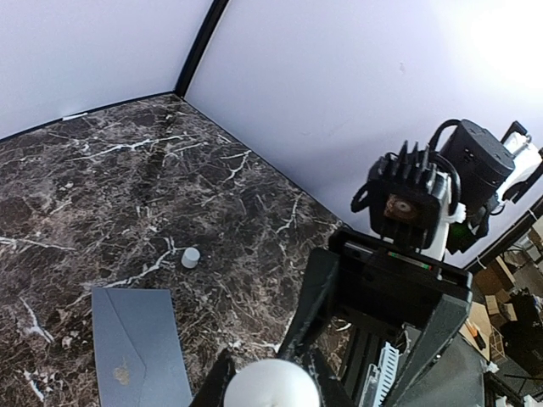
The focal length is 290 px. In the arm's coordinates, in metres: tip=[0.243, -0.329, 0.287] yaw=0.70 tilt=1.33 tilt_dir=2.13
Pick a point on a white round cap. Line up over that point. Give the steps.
White round cap: pixel (191, 256)
Going straight down, the gripper lands: below the picture
Gap right in the picture ≈ 0.008 m
Gap up in the picture ≈ 0.236 m
Picture right, in the arm's axes = (cos(yaw), sin(yaw)) = (cos(0.70), sin(0.70)) = (0.765, 0.644)
Picture up, in the arm's axes = (-sin(yaw), cos(yaw)) = (-0.644, 0.765)
Move = gap right × picture right + gap up × picture up = 0.008 × (0.765, 0.644) + 0.236 × (-0.644, 0.765) = (-0.146, 0.186) m
New position = tip + move = (0.243, -0.329) + (-0.146, 0.186) = (0.097, -0.143) m
Length of the move = √((-0.146)² + 0.186²) = 0.236 m
Lined up before moving (within 0.02 m)? 0.236 ≥ 0.02, so no
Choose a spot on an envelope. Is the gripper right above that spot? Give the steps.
Envelope: pixel (138, 356)
Going straight down, the gripper lands: below the picture
Gap right in the picture ≈ -0.030 m
Gap up in the picture ≈ 0.073 m
Picture right, in the arm's axes = (cos(yaw), sin(yaw)) = (cos(0.70), sin(0.70)) = (0.765, 0.644)
Picture up, in the arm's axes = (-sin(yaw), cos(yaw)) = (-0.644, 0.765)
Move = gap right × picture right + gap up × picture up = -0.030 × (0.765, 0.644) + 0.073 × (-0.644, 0.765) = (-0.070, 0.037) m
New position = tip + move = (0.243, -0.329) + (-0.070, 0.037) = (0.173, -0.292) m
Length of the move = √((-0.070)² + 0.037²) = 0.079 m
Lined up (within 0.02 m)? 0.079 ≥ 0.02, so no
